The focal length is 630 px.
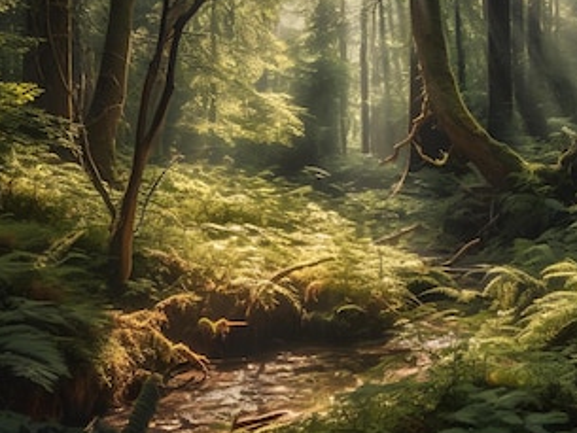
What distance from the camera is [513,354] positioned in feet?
15.2

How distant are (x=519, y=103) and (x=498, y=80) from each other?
14.9 feet

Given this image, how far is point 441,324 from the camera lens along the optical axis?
7.17 meters

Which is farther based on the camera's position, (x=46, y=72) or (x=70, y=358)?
(x=46, y=72)

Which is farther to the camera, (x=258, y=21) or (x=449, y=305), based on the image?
(x=258, y=21)

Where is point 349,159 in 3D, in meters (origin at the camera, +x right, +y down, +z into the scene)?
(3.01, -2.78, 30.91)

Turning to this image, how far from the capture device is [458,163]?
39.5 feet

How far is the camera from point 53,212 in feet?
25.4

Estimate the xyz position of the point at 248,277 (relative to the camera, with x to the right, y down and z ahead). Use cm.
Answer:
(-43, 70, 758)

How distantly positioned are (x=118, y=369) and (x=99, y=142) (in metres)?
5.33

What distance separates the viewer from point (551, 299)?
583 cm

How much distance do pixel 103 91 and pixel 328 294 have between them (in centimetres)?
501

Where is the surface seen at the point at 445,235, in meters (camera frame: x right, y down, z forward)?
(2.91, 0.36, 11.48)

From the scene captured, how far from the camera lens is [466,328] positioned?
6.77 metres

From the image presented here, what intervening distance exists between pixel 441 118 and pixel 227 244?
4.79m

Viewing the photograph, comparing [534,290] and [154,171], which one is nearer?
[534,290]

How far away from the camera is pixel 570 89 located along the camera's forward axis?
68.1 feet

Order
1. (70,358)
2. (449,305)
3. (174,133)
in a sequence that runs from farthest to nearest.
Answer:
(174,133) → (449,305) → (70,358)

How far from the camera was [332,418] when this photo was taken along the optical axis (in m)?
3.98

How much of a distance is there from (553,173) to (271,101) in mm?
10575

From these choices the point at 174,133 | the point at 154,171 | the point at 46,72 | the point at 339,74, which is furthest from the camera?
the point at 339,74

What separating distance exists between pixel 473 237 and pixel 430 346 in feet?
16.2

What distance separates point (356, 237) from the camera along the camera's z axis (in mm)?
11175
